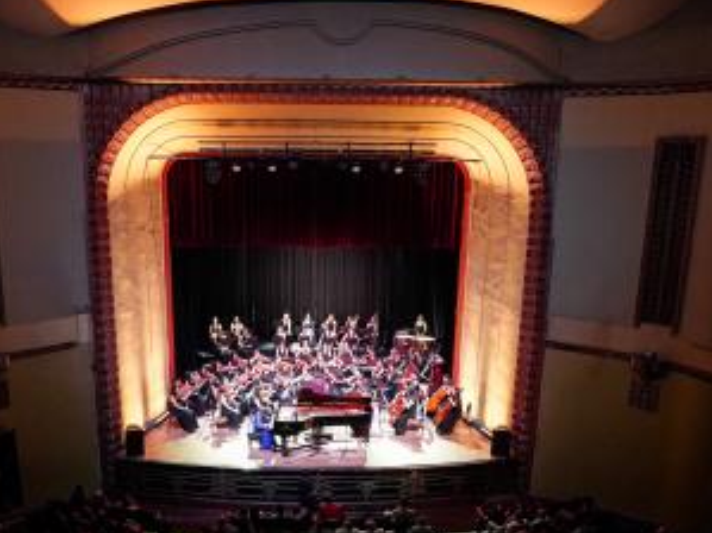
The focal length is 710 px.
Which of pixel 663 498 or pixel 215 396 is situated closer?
pixel 663 498

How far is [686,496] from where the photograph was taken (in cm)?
1031

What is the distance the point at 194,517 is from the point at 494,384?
5.73 m

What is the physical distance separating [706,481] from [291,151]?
8.23m

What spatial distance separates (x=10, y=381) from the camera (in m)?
10.4

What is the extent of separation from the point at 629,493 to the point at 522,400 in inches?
83.6

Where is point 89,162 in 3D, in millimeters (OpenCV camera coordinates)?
(-4227, -1632, 11041)

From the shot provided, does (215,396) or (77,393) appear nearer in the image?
(77,393)

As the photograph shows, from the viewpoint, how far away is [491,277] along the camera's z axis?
43.4 ft

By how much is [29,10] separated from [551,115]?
7.87m

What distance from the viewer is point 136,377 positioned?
12.5 meters

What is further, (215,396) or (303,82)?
(215,396)

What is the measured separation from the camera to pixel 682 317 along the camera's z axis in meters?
10.4

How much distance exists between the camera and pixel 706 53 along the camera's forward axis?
10012 millimetres

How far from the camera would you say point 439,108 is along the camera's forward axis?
468 inches

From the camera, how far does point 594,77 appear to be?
11.2 m

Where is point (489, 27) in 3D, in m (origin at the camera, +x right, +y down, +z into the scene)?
(2.00, -3.63, 11.11)

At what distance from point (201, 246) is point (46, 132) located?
3.87m

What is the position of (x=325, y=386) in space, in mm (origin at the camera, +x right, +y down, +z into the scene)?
(-613, 2302, 13466)

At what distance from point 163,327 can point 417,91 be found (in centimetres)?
653

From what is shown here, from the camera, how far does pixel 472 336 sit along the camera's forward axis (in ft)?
45.5
